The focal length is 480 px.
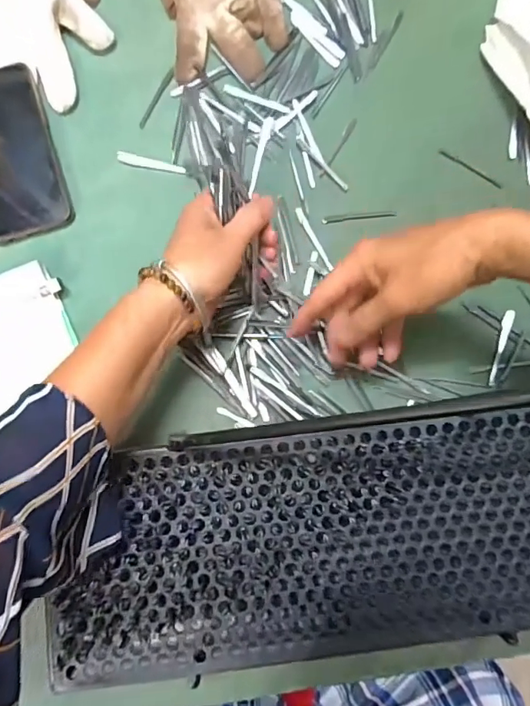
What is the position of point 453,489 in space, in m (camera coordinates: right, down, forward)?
(0.130, 0.094, 0.343)

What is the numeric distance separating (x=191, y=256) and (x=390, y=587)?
25.9cm

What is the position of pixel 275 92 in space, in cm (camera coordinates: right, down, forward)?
(1.0, -24.8, 44.1)

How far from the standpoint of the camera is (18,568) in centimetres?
23.3

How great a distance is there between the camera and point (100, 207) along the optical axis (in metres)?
0.428

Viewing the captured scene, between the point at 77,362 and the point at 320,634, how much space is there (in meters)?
0.237

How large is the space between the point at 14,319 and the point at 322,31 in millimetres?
400

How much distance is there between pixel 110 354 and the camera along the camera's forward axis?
0.282 m

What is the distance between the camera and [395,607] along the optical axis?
0.331 metres

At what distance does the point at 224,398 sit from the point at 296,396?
6.1 cm

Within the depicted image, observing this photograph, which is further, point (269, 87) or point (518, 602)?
point (269, 87)

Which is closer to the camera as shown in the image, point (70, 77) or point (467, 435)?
point (467, 435)

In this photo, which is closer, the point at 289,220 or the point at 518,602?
the point at 518,602

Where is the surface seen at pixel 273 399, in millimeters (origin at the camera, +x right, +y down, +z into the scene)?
(7, 38, 404)

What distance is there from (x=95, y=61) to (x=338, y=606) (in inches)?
20.00

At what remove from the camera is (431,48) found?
45.9 cm

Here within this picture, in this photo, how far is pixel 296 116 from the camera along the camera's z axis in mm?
437

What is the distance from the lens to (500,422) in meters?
0.349

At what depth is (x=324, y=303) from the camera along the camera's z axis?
354 mm

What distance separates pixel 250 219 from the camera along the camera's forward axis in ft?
1.139

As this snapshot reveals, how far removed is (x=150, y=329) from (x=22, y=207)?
0.729ft
